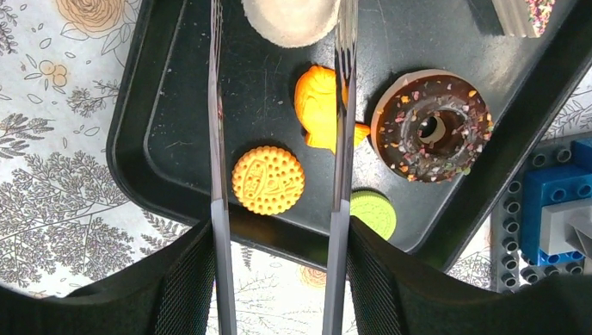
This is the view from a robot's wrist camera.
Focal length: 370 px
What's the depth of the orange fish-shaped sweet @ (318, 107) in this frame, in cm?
Close to 21.8 cm.

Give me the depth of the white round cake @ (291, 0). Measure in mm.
Maybe 187 mm.

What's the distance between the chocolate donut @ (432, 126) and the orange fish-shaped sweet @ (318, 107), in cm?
Straight line: 7.2 cm.

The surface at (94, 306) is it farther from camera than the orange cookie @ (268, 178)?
no

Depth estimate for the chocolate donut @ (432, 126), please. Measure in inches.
Roughly 9.0 in from the viewpoint.

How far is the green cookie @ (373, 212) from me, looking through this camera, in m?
Roughly 0.256 m.

